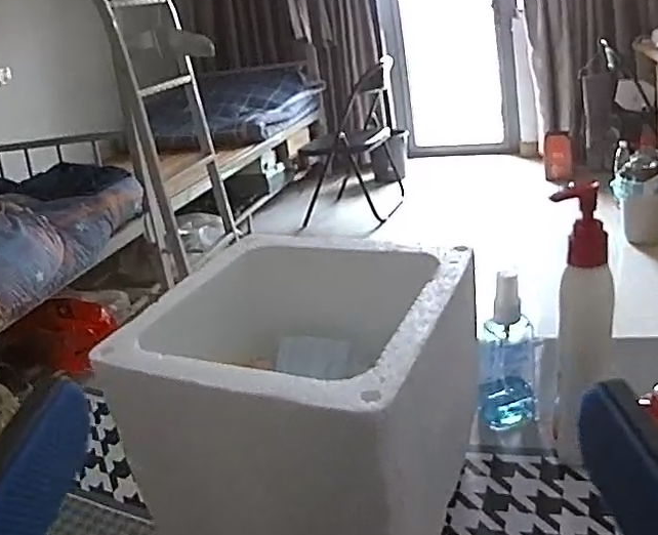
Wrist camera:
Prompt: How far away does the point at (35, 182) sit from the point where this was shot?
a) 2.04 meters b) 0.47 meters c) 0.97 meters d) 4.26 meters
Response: a)

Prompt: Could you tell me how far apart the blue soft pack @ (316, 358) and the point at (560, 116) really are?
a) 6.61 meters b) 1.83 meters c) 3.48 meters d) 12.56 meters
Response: c)

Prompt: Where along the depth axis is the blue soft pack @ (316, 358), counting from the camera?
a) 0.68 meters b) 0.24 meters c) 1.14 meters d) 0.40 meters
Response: d)

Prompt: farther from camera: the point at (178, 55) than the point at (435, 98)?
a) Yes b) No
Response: b)

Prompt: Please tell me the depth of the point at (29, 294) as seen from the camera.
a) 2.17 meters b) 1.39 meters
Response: b)

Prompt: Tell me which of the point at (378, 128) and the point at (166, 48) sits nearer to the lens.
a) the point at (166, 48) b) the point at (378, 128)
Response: a)

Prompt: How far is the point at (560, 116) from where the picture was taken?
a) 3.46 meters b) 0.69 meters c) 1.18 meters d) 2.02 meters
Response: a)

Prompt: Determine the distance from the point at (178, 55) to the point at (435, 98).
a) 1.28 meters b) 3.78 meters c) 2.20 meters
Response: c)

